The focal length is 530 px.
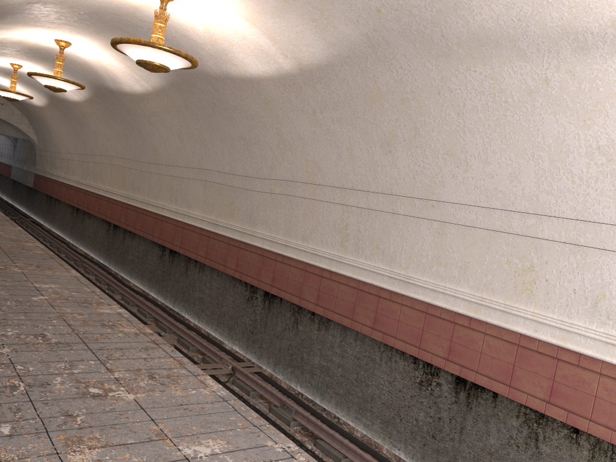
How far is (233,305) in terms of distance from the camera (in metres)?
9.90

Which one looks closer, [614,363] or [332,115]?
[614,363]

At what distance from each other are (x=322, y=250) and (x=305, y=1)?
11.8 ft

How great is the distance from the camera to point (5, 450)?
333cm

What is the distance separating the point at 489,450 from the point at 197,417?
10.6 ft

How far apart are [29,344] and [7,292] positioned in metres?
2.17

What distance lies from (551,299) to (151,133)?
979cm

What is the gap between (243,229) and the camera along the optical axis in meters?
9.68

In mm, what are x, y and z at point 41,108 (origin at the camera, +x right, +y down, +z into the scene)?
(-9537, -4376, 19070)

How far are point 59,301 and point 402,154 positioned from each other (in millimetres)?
4804

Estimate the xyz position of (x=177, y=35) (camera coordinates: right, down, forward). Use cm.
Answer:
(-190, -285, 776)

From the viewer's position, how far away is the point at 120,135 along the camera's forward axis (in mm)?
14195

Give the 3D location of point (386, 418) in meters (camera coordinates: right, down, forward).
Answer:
(1.00, 2.38, 6.78)

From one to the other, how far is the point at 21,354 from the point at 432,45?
4830mm

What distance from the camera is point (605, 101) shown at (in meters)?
4.30

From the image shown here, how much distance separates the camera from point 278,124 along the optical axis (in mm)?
8148

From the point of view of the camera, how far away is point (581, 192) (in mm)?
4829

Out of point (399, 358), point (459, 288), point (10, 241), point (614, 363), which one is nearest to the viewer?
point (614, 363)

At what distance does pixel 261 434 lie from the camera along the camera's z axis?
4.23 m

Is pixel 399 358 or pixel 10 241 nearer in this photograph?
pixel 399 358

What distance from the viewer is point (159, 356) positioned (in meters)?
5.61

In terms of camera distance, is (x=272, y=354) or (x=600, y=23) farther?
(x=272, y=354)

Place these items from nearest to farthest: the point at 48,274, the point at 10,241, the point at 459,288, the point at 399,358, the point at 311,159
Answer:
the point at 459,288, the point at 399,358, the point at 311,159, the point at 48,274, the point at 10,241
